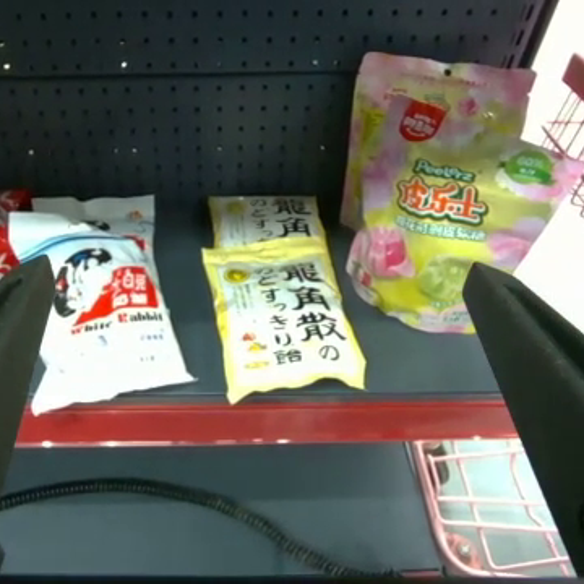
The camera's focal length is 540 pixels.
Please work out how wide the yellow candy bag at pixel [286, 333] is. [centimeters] Around 11.6 centimeters across.
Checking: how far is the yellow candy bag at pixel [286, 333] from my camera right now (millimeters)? Close to 471 millimeters.
